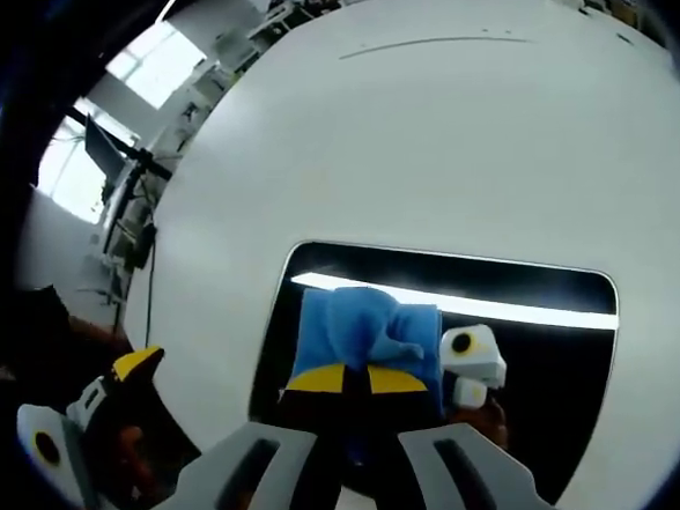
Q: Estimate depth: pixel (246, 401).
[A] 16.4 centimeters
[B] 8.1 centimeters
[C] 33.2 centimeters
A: A
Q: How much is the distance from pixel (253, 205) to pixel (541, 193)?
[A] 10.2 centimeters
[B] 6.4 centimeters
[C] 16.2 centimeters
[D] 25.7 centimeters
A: D
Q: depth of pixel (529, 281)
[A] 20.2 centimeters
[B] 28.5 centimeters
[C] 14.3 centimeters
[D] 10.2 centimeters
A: D
